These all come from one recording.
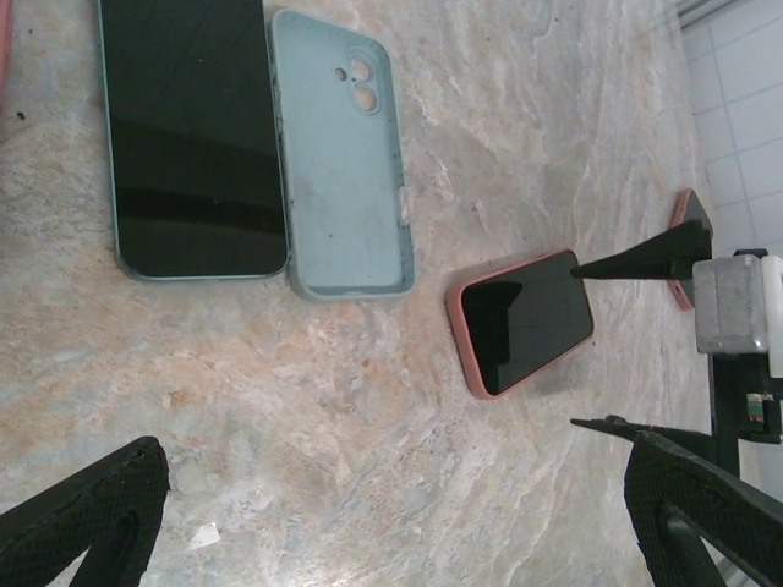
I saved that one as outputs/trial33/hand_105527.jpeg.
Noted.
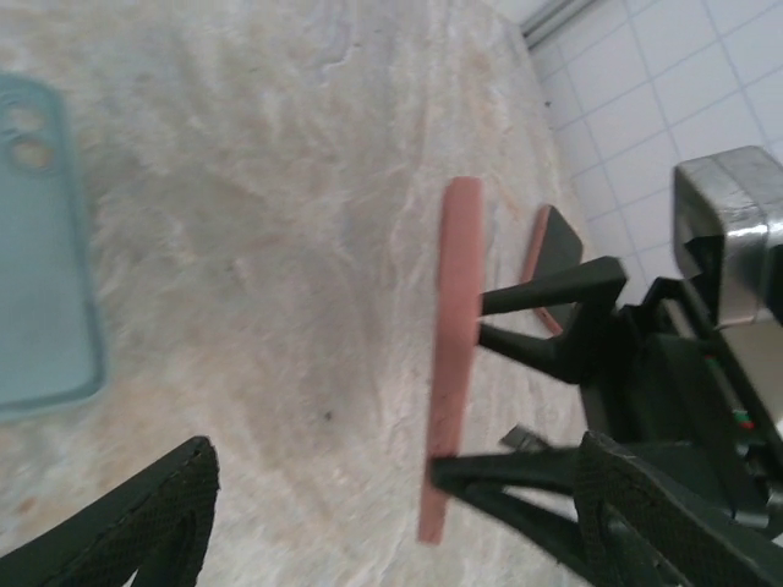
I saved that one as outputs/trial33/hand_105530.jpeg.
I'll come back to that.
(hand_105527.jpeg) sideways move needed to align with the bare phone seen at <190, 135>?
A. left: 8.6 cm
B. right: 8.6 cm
A
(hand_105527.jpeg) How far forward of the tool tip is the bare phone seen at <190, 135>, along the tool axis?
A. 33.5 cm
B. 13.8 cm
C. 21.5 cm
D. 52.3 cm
B
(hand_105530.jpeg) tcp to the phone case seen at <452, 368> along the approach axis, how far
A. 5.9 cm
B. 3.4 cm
B
